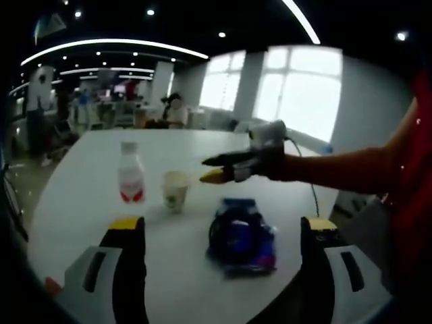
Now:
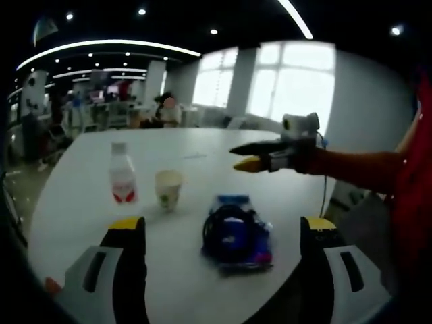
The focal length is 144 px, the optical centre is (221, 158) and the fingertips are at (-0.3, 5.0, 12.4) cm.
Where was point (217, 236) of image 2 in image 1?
[223, 238]
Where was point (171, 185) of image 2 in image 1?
[179, 186]
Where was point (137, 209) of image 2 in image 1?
[143, 209]
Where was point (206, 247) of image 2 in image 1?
[212, 248]
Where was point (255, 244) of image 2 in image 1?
[260, 247]
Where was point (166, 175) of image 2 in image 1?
[173, 176]
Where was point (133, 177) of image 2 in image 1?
[142, 177]
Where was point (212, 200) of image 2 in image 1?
[219, 203]
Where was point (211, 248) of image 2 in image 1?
[216, 249]
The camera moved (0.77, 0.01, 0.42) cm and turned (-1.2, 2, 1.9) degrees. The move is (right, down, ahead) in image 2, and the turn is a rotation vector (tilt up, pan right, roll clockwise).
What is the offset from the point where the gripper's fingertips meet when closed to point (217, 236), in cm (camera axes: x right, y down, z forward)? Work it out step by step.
In image 1: (223, 238)
Lens distortion: too large to triangulate
Depth ≈ 22.3 cm
Right of the camera ≈ -0.7 cm
Down from the camera ≈ 13.6 cm
Offset = (right, down, depth) - fingertips = (-0.7, 13.6, 22.3) - (-0.3, 5.0, 12.4) = (-0.4, 8.6, 9.9) cm
Between the fingers? no
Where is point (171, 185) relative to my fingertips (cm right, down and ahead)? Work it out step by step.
In image 1: (179, 186)
Lens distortion: small
Without the rotation = (179, 186) rotated by (1.2, -2, -1.9) degrees = (175, 185)
Disparity in x = 175 - 171 = 4 px, too small to triangulate
Depth ≈ 30.2 cm
Right of the camera ≈ -11.1 cm
Down from the camera ≈ 5.9 cm
Offset = (right, down, depth) - fingertips = (-11.1, 5.9, 30.2) - (-0.3, 5.0, 12.4) = (-10.8, 0.9, 17.8) cm
Between the fingers? no
